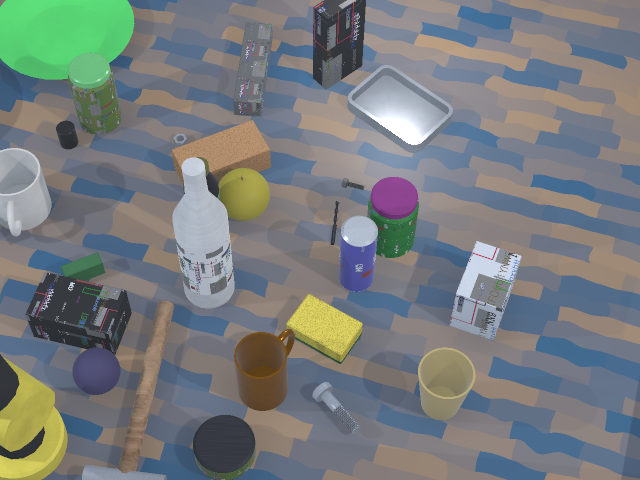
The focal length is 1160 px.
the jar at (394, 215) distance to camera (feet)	6
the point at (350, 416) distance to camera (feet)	5
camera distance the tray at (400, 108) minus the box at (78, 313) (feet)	1
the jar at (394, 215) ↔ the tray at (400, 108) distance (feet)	1
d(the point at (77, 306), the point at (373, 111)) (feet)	2
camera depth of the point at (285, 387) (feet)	5
